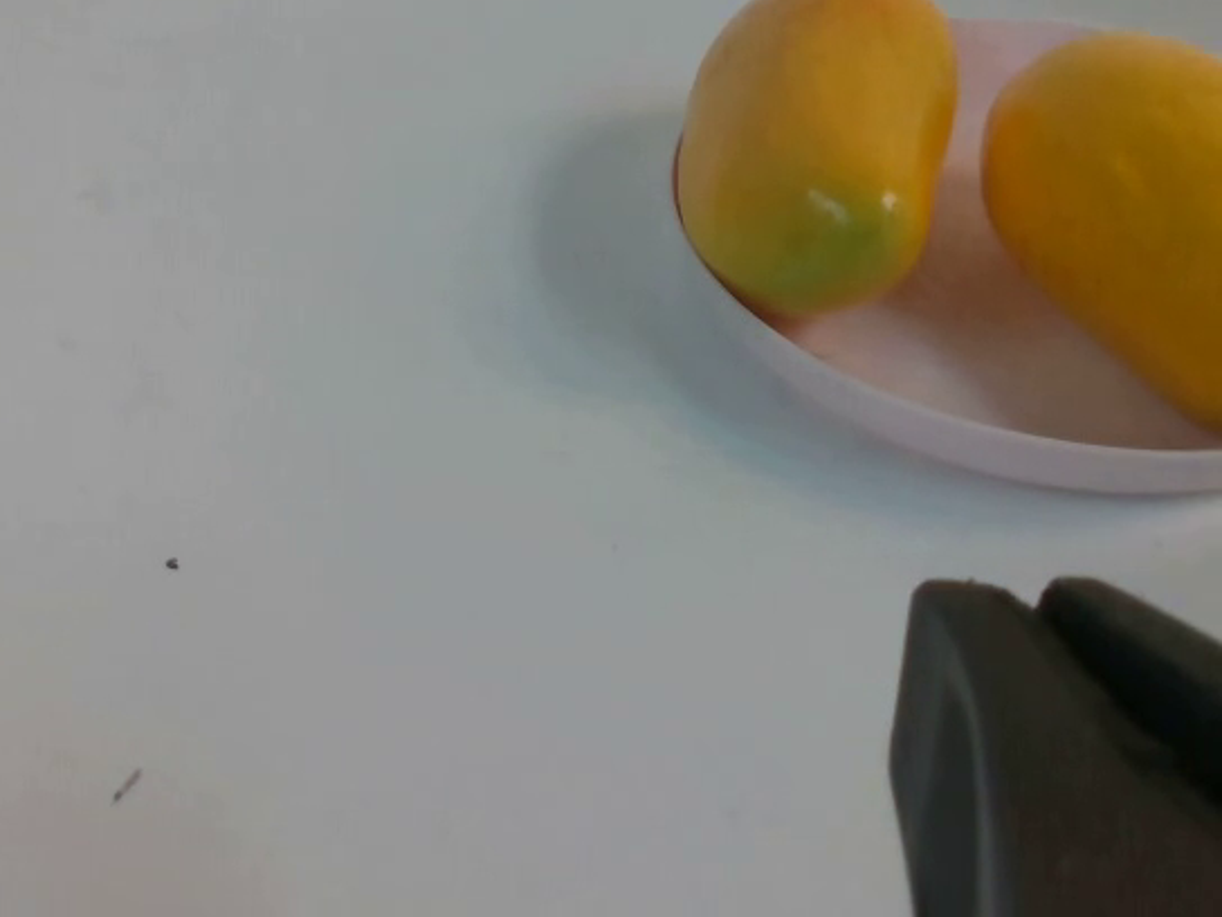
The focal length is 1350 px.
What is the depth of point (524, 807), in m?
0.239
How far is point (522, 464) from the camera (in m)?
0.302
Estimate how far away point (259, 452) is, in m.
0.308
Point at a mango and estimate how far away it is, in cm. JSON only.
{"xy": [825, 91], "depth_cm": 29.2}
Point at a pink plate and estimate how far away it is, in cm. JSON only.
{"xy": [960, 367], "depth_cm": 31.8}
